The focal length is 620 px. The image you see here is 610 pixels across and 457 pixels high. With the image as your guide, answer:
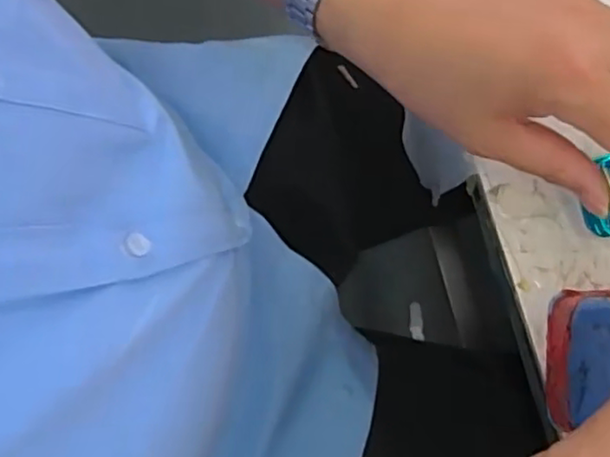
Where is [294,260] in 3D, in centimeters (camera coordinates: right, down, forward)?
(-0.3, 2.0, 44.6)

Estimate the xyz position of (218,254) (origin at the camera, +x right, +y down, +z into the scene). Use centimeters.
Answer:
(-4.1, 1.1, 34.2)

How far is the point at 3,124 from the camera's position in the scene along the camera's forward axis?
0.23 meters

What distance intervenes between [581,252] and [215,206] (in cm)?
20.8

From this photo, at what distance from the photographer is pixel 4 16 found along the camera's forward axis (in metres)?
0.23

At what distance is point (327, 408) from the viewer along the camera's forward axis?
1.548ft

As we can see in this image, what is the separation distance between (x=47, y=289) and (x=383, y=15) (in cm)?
16.7

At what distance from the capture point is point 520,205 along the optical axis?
0.35 m

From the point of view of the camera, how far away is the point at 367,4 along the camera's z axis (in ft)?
0.86

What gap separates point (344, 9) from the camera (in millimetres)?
269

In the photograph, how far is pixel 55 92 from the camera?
0.25 m

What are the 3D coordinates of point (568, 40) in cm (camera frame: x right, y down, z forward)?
(10.4, -7.4, 22.2)

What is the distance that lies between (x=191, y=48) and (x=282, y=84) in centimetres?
8.0

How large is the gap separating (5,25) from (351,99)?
301 millimetres

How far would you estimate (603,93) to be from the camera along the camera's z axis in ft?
0.72

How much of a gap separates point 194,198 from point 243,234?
0.05 meters

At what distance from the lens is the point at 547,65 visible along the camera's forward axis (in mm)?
219

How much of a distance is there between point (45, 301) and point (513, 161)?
0.19 m
